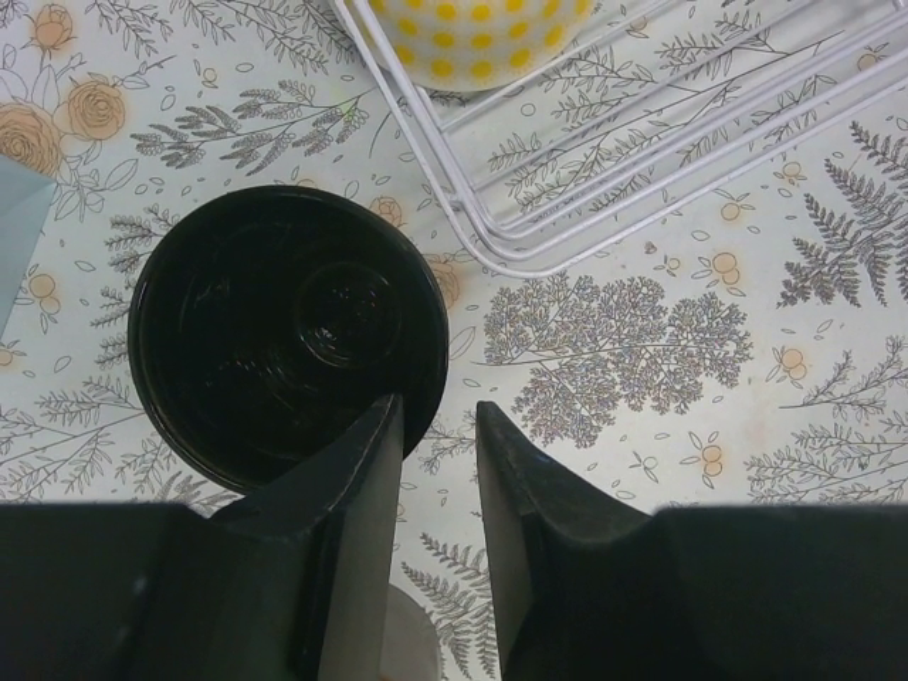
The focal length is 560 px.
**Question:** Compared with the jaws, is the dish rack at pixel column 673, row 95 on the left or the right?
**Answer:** Right

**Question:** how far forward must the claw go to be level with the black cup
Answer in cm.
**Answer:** 7.4cm

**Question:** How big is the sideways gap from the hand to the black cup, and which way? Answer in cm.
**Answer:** 6.3cm to the left

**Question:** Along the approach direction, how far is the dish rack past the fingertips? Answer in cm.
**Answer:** 17.0cm

